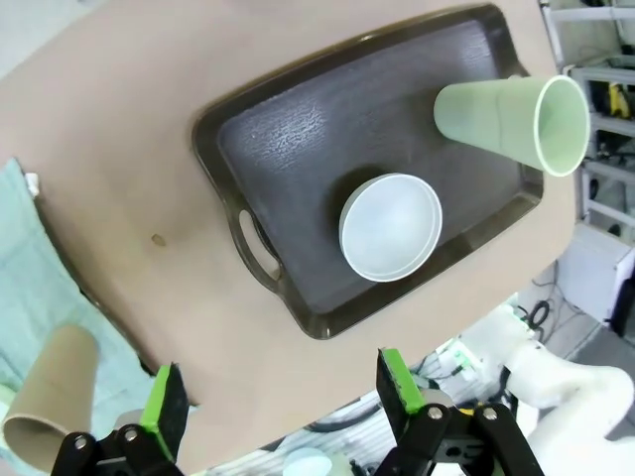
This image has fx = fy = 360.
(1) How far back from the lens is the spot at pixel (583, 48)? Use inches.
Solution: 56.2 inches.
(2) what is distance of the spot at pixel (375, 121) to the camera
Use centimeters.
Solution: 36.2 centimeters.
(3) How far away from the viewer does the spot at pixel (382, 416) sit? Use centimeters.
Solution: 77.9 centimeters.
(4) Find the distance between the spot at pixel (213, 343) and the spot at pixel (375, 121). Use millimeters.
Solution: 314 millimeters.
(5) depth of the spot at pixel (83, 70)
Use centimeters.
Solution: 26.6 centimeters.
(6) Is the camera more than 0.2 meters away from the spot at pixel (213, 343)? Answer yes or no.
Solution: Yes.
